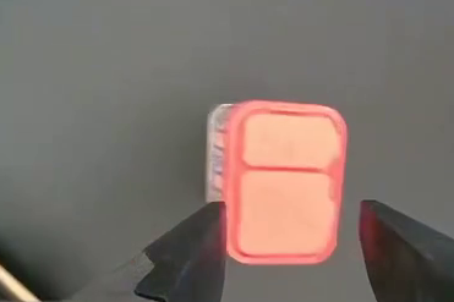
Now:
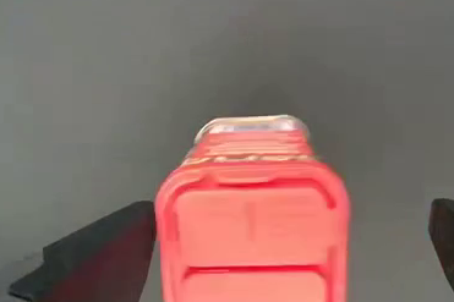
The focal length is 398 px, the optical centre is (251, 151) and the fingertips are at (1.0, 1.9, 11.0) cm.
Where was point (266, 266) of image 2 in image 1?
[294, 168]
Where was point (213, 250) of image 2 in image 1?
[263, 154]
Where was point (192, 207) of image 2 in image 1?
[253, 125]
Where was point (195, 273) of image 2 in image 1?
[250, 170]
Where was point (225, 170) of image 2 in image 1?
[275, 104]
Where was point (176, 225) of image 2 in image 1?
[243, 137]
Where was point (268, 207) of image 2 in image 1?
[300, 128]
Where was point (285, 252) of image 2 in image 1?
[307, 159]
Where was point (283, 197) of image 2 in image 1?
[309, 122]
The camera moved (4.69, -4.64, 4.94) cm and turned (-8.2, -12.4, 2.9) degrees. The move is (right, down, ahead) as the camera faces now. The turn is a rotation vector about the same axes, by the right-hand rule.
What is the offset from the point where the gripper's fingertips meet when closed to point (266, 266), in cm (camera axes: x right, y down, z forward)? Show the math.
Same point in image 1: (294, 168)
Lens distortion: small
Without the rotation = (294, 168) rotated by (8.2, 12.4, -2.9) degrees = (385, 106)
Parallax in y = 106 - 266 = -160 px
Pixels from centre = 106 - 151 = -45 px
Depth = (focal length * move down - pixels from centre * move ahead) / parallax = (398 * (-4.64) - (-45) * 4.94) / (-160) = (-1846.72 - (-222.3)) / (-160) = -1624.42 / (-160) = 10.2 cm
Right of the camera = (x - centre x) * depth / focal length = (266 - 251) * 10.2 / 398 = 0.4 cm
Down from the camera = (y - centre y) * depth / focal length = (266 - 151) * 10.2 / 398 = 2.9 cm
Offset = (right, down, depth) - fingertips = (0.4, 2.9, 10.2) - (1.0, 1.9, 11.0) = (-0.6, 1.0, -0.8) cm
Between the fingers? yes
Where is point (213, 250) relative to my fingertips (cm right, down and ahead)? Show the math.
Same point in image 1: (263, 154)
Lens distortion: small
Without the rotation = (263, 154) rotated by (8.2, 12.4, -2.9) degrees = (350, 93)
Parallax in y = 93 - 250 = -157 px
Pixels from centre = 93 - 151 = -58 px
Depth = (focal length * move down - pixels from centre * move ahead) / parallax = (398 * (-4.64) - (-58) * 4.94) / (-157) = (-1846.72 - (-286.52)) / (-157) = -1560.2 / (-157) = 9.9 cm
Right of the camera = (x - centre x) * depth / focal length = (213 - 251) * 9.9 / 398 = -0.9 cm
Down from the camera = (y - centre y) * depth / focal length = (250 - 151) * 9.9 / 398 = 2.5 cm
Offset = (right, down, depth) - fingertips = (-0.9, 2.5, 9.9) - (1.0, 1.9, 11.0) = (-1.9, 0.6, -1.1) cm
Between the fingers? yes
